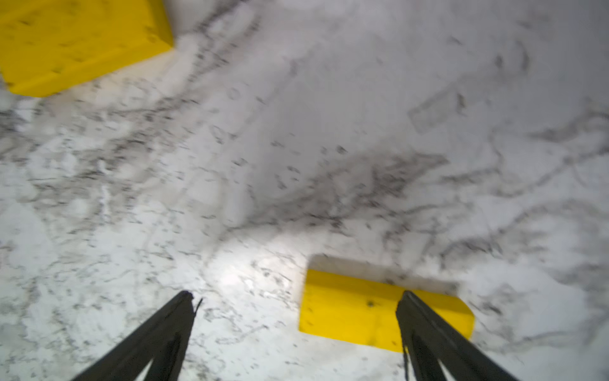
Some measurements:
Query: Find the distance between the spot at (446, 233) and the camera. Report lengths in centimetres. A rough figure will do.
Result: 12 centimetres
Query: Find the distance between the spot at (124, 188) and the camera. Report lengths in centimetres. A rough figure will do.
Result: 13 centimetres
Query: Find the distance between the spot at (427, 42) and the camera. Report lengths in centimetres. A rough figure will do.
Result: 11 centimetres
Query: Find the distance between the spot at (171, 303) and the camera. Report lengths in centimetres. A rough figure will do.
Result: 8 centimetres
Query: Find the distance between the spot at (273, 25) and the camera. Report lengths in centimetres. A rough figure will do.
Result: 11 centimetres
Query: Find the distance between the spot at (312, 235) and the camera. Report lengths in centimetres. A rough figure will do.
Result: 13 centimetres
